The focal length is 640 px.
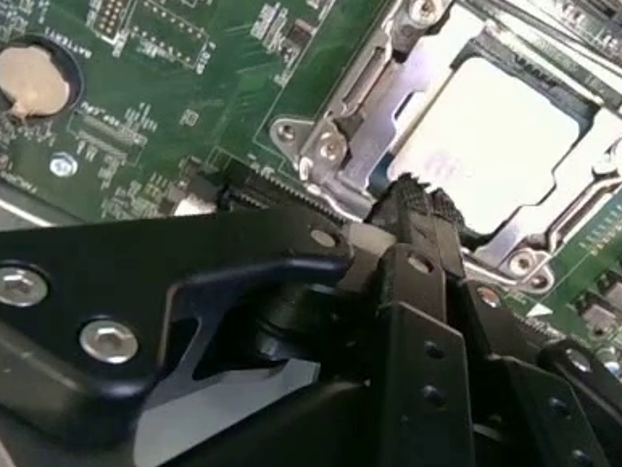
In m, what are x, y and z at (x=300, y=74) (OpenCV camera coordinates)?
(-0.003, -0.043, 0.176)

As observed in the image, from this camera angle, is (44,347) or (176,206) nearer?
(44,347)

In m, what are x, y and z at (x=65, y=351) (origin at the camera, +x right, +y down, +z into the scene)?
(-0.025, 0.012, 0.068)

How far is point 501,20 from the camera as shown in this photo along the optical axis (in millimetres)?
159

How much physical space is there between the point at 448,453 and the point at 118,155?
15.3 centimetres

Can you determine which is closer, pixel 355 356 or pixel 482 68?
pixel 355 356

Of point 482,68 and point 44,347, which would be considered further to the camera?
point 482,68

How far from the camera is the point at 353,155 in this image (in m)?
0.18

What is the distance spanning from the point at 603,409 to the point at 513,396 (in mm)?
22

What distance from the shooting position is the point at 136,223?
3.67 inches

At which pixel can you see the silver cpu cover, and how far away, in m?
(414,10), 0.157 m

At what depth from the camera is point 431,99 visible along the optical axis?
16.8 centimetres

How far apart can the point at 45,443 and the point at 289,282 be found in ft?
0.14

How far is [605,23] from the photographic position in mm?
157

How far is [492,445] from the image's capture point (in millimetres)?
87

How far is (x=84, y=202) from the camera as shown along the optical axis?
0.679ft

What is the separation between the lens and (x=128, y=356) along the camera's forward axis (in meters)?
0.07

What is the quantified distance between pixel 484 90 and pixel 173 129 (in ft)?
0.29
